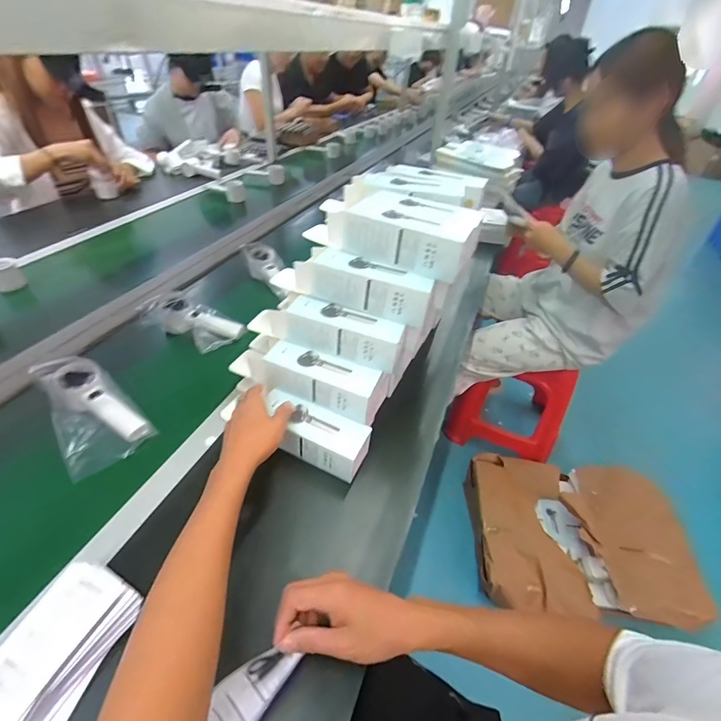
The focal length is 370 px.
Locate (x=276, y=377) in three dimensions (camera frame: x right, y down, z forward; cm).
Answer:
(-12.1, 2.4, 54.2)

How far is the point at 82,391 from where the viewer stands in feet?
1.842

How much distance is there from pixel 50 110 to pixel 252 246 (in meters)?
1.024

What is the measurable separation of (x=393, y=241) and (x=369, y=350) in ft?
0.483

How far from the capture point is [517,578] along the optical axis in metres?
1.062

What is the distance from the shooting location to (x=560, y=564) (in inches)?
43.86

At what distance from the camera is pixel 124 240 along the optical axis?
1.485 metres

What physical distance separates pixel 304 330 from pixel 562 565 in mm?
1105

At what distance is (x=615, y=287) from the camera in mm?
900

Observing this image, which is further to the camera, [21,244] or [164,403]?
[21,244]

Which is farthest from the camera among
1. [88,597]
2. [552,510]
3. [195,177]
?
[195,177]

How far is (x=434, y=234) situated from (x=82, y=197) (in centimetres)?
154.6

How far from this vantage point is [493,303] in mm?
1361

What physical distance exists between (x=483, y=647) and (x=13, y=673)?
16.02 inches

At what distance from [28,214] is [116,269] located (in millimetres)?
317

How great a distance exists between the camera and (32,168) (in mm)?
1134

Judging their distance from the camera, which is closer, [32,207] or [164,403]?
[164,403]

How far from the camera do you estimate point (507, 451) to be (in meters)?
1.471

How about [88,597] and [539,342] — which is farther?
[539,342]

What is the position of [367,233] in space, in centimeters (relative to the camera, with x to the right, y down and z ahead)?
(1.0, -17.1, 50.6)

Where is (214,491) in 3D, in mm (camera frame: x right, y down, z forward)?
(-141, 127, 362)

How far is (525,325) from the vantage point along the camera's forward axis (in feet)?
3.767

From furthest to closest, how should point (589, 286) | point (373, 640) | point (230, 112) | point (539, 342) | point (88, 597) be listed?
point (230, 112)
point (539, 342)
point (589, 286)
point (88, 597)
point (373, 640)
